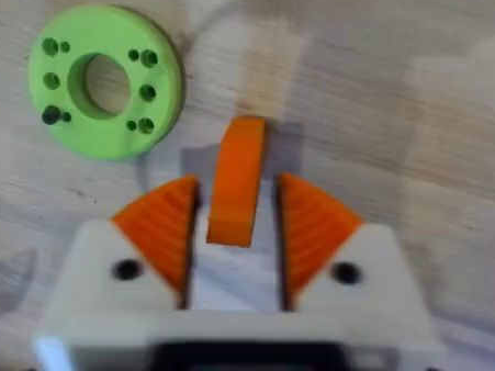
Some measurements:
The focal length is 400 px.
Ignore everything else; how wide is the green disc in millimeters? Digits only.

90

